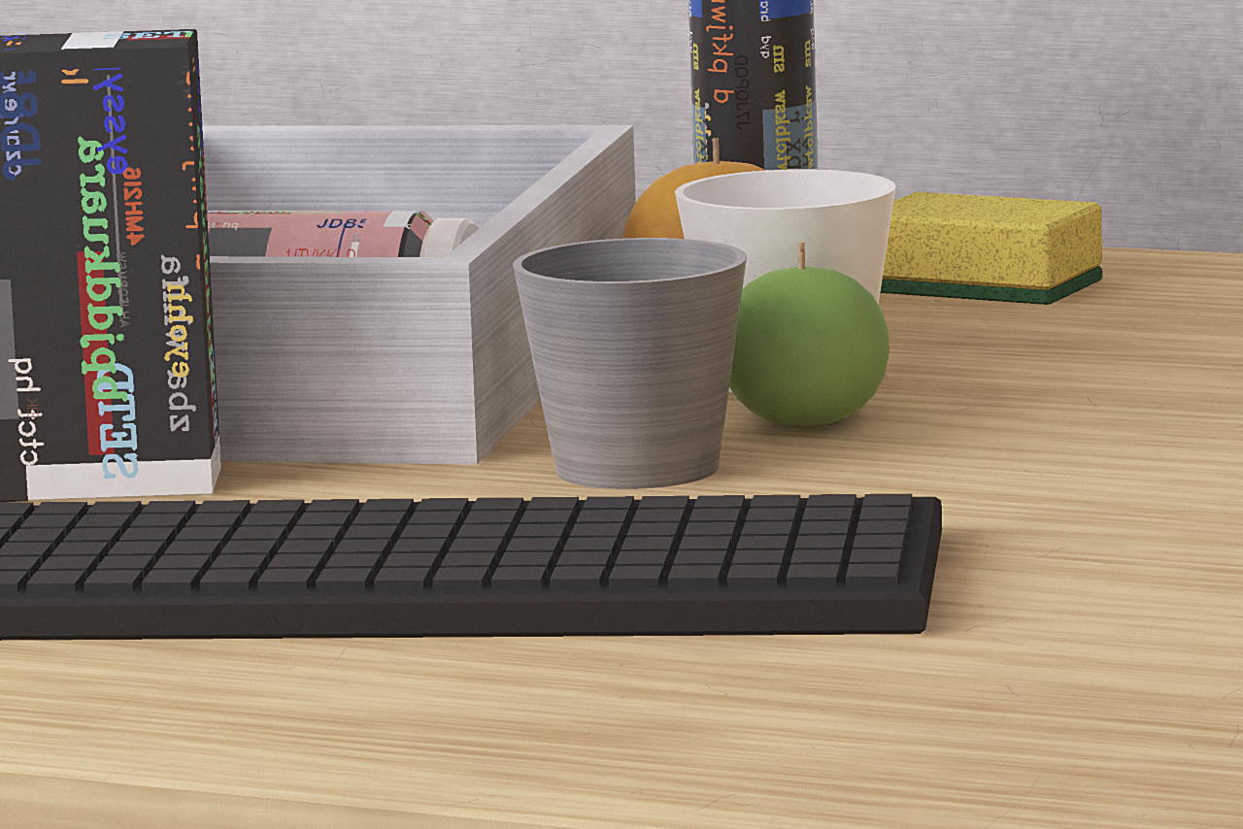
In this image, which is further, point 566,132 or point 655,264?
point 566,132

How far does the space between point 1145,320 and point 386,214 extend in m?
0.32

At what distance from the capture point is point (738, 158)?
2.13m

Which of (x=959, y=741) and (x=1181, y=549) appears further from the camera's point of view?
(x=1181, y=549)

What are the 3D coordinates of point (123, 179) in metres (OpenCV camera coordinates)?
(-0.177, -0.084, 1.793)

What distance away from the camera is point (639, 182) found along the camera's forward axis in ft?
8.48

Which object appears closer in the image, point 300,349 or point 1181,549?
point 1181,549

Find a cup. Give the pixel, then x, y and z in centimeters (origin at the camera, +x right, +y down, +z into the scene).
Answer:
(633, 355), at (0.4, -2.1, 178.6)

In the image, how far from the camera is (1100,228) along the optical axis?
2137 millimetres

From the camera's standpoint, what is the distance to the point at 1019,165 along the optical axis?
8.201ft

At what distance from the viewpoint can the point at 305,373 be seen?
1.86 meters

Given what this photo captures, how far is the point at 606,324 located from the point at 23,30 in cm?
99.7

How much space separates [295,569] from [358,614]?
0.04 meters

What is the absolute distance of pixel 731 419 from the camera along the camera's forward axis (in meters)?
1.91

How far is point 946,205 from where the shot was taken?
2.14m

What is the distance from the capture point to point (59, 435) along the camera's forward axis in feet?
5.95

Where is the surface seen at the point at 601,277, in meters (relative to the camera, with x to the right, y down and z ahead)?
(-0.007, -0.051, 1.855)

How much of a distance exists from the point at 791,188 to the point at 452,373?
0.21m
